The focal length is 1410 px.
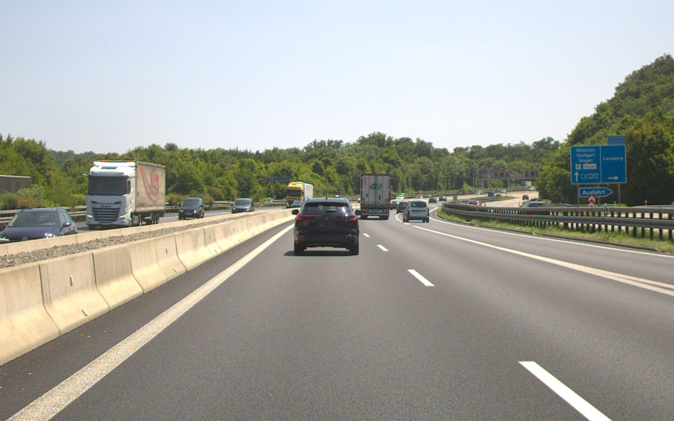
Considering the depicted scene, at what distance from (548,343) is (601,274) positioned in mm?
14465

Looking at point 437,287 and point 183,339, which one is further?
point 437,287

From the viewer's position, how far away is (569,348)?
586 inches

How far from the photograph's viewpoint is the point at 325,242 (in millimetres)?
37520

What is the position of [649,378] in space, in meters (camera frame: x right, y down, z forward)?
(2.81, 1.50, 12.69)

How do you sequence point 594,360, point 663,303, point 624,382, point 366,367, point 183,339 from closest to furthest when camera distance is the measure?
point 624,382
point 366,367
point 594,360
point 183,339
point 663,303

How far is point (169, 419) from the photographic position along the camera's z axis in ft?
32.5

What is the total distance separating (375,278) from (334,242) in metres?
10.0

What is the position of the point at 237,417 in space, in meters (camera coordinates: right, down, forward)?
(-0.70, 1.45, 9.93)

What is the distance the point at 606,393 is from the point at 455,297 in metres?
11.2

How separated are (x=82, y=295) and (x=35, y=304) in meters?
2.64

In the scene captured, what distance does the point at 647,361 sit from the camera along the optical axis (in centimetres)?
1372

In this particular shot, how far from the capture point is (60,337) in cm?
1496

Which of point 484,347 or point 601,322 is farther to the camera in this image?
point 601,322

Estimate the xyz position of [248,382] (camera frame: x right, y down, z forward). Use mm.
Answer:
(-758, 1457, 12045)

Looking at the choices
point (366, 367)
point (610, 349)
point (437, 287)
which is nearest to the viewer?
point (366, 367)

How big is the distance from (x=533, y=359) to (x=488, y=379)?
5.16ft

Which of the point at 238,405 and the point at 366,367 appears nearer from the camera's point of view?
the point at 238,405

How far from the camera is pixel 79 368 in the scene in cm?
1295

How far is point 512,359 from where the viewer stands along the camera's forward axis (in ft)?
45.6

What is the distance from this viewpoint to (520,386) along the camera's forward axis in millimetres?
11832

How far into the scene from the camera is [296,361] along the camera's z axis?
1369cm

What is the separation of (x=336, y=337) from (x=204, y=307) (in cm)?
458
